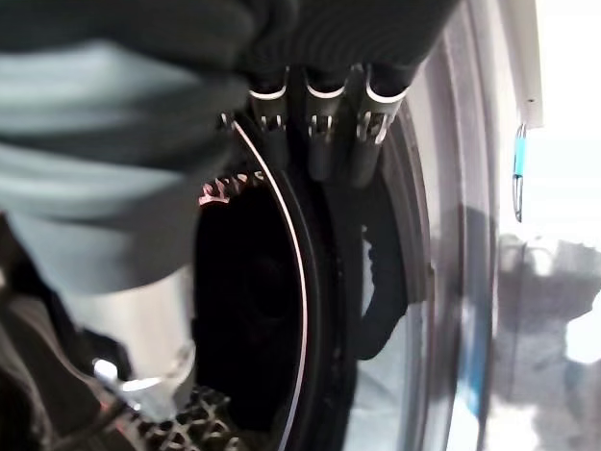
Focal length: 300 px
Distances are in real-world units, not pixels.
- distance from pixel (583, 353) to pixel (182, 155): 26 centimetres
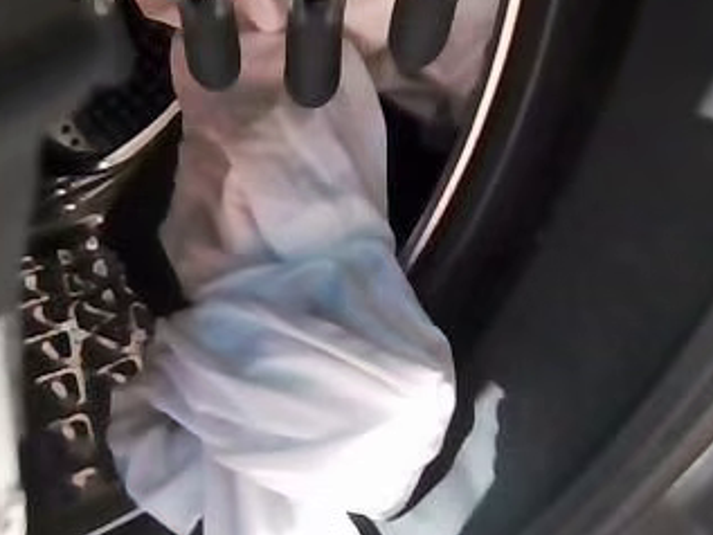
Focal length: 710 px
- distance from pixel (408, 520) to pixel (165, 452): 9 centimetres
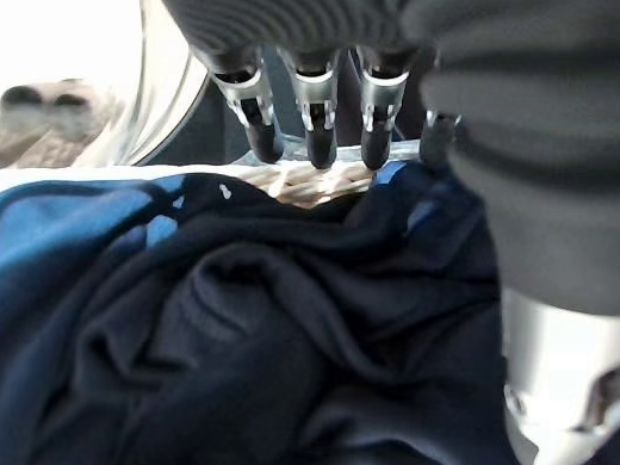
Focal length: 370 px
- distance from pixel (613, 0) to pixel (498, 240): 3 centimetres
